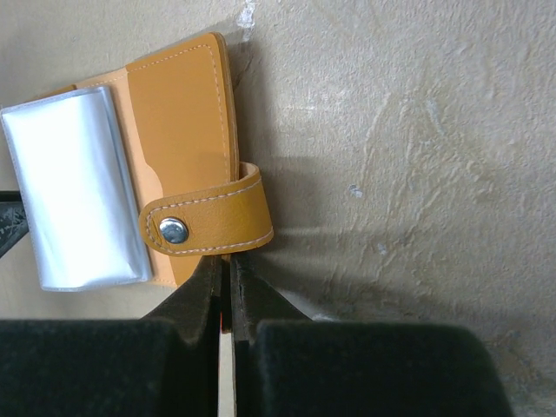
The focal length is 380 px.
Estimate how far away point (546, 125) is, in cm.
8.2
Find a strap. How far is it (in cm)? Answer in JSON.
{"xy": [222, 213], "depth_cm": 11.7}
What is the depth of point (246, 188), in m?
0.116
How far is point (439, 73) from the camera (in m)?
0.092
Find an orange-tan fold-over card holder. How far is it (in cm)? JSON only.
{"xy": [155, 82], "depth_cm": 14.0}
